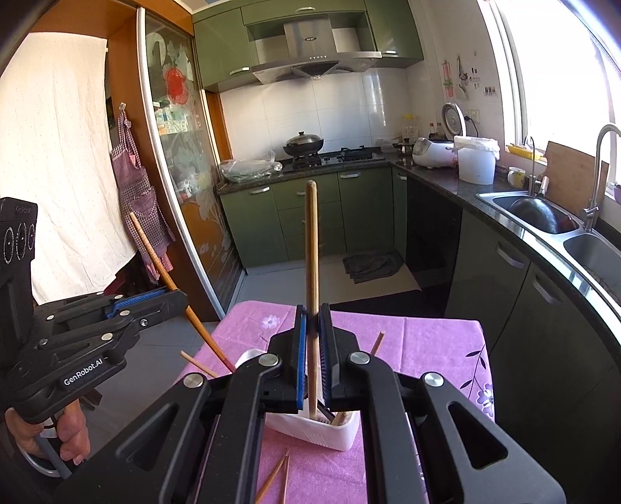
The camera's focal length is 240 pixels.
Estimate how far from the lens the spot at [423, 311] is. Roughly is fine. Answer: 1.3 m.
How much farther from the viewer is the spot at [245, 248] than the spot at [437, 293]? Roughly is fine. Answer: 0.7 m.
Roughly how far is the spot at [245, 248] from the spot at [437, 293] in the actual scene? Roughly is fine. Answer: 1.4 m.
Camera distance of the spot at [169, 353]? Roughly is fine. Answer: 1.4 m.
